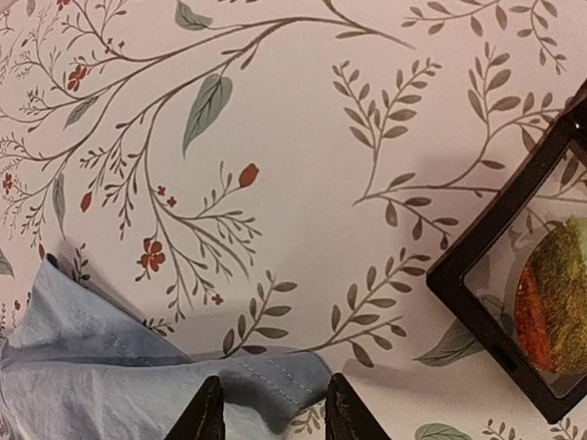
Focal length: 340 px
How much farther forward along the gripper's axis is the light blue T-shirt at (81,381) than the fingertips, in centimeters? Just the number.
1.8

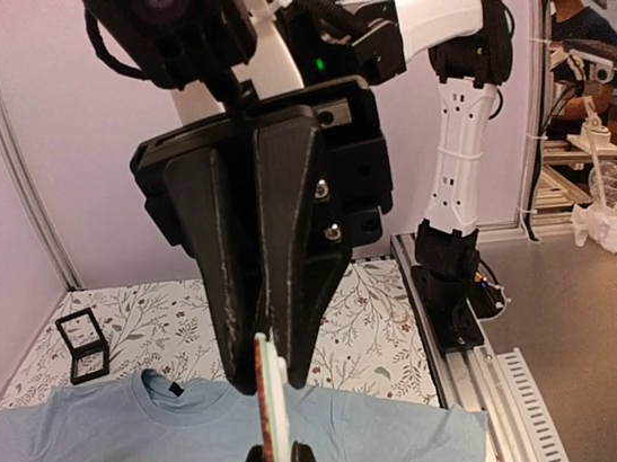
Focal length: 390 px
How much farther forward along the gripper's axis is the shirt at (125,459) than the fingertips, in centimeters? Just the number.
21.5

